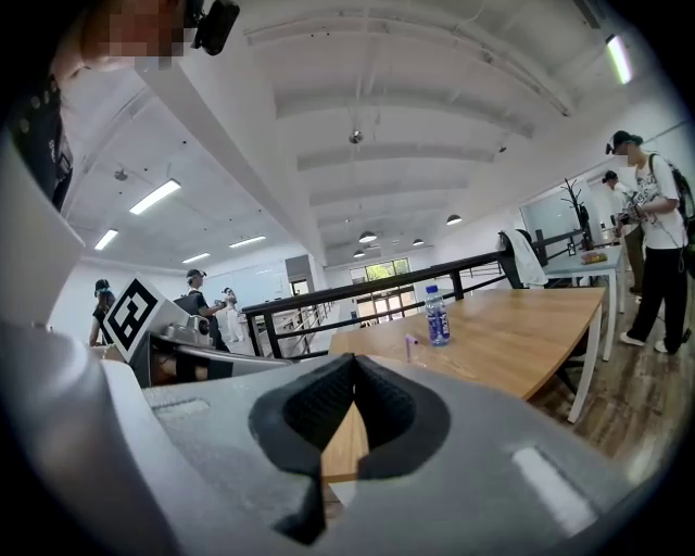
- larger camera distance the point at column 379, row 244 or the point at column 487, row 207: point at column 379, row 244
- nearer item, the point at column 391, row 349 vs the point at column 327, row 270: point at column 391, row 349
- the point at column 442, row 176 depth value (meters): 4.3
